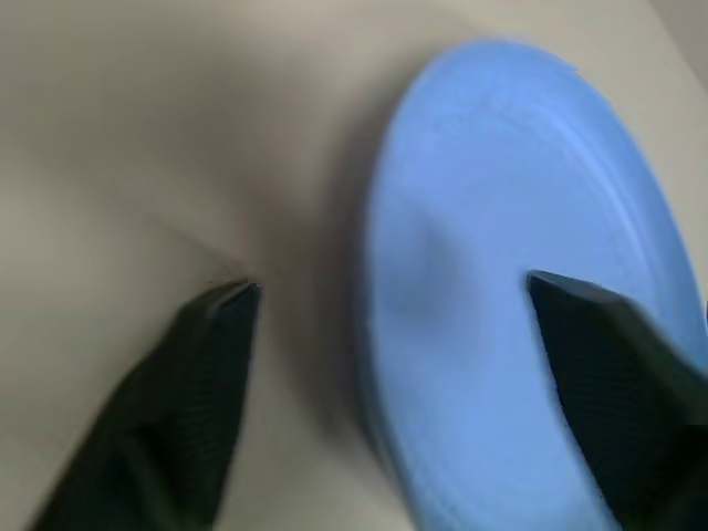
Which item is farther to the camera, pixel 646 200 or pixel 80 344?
pixel 646 200

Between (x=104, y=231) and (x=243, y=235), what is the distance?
29mm

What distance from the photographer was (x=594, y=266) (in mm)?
196

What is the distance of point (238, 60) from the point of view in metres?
0.11

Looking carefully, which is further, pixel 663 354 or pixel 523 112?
pixel 523 112

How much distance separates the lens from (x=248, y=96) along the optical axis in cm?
11.3

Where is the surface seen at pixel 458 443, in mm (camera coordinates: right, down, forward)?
(31, 50, 121)

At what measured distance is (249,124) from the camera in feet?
0.36

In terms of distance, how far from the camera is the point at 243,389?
8.3 centimetres

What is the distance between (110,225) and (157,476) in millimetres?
52

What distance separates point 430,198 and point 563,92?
0.10 m

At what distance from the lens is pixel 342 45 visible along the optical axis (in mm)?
136

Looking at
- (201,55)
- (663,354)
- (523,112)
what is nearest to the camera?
(663,354)

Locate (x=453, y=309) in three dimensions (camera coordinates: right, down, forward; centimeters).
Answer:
(3.1, 1.3, 12.9)

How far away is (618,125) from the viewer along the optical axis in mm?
211

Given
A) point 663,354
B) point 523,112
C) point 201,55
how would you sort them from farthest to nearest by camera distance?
point 523,112, point 201,55, point 663,354

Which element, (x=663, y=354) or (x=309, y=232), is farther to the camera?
(x=309, y=232)

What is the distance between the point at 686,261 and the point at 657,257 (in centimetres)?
1.9

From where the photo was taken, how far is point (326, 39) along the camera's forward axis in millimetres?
132

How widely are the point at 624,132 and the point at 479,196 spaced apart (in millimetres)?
113

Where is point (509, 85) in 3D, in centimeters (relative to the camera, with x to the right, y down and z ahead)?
(6.4, -7.2, 17.4)

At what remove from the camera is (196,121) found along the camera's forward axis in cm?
10.3
